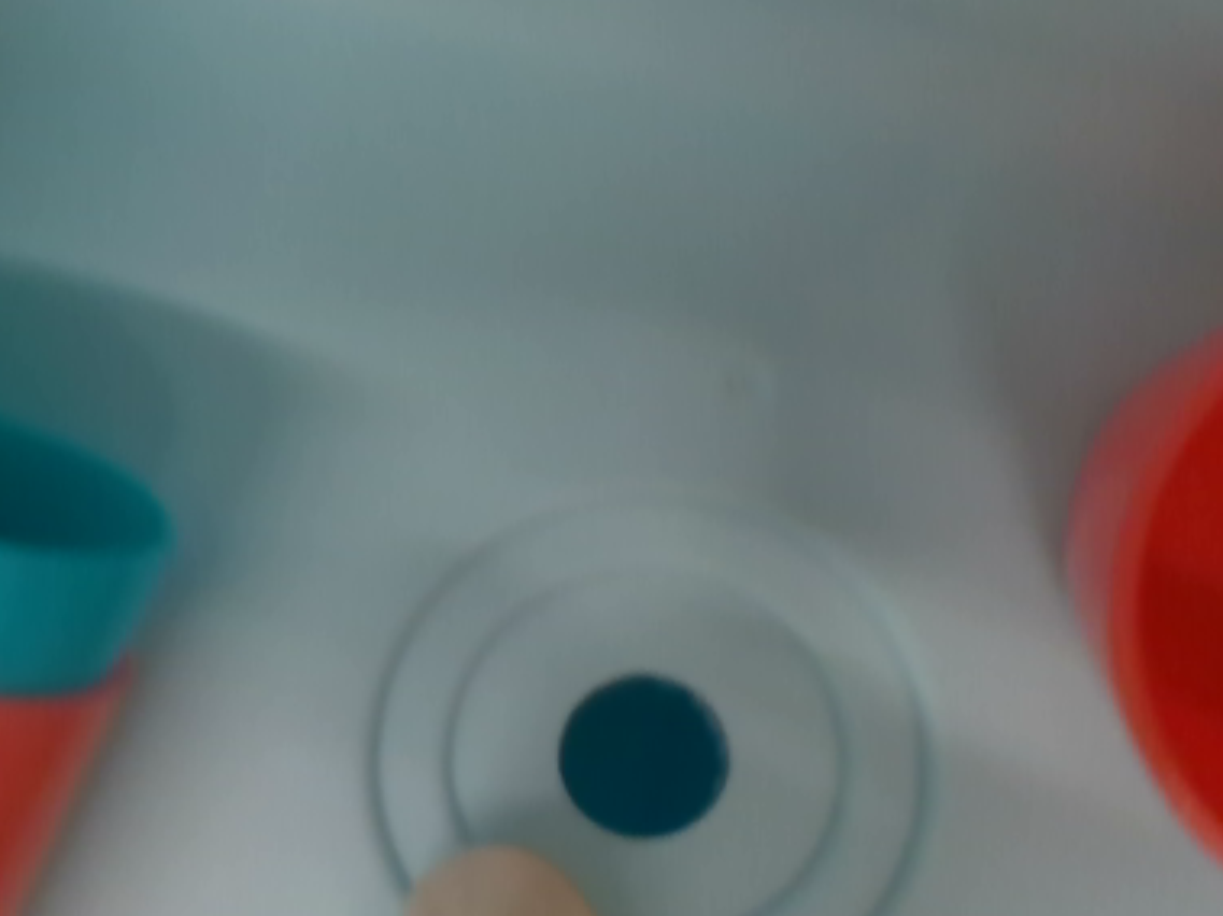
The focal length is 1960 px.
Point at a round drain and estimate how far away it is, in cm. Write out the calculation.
Pixel: (650, 695)
Edges: (426, 609), (898, 869)
Size in the image = sqrt((898 - 426)**2 + (869 - 609)**2) = 539 px
Real size ~ 5.8 cm
Depth = focal length * real size / size in the image = 1960 * 5.8 / 539 = 21.1 cm
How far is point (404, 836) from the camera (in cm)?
21.4
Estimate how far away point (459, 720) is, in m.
0.212
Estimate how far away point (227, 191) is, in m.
0.205
